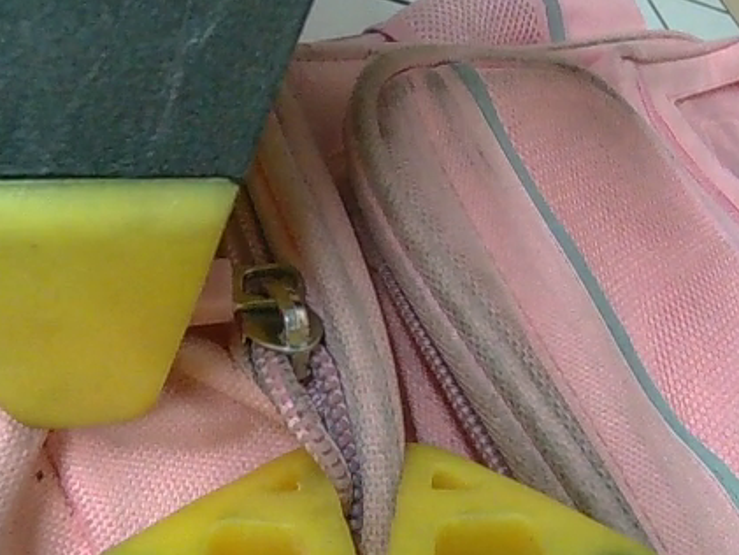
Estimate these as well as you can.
Looking through the camera, the point at <53, 209> is about 2.4 inches away.
Measured from the camera, the point at <694, 403> sits behind the point at <290, 355> by 2.1 inches.
The point at <618, 489> sits 4.2 inches from the camera.
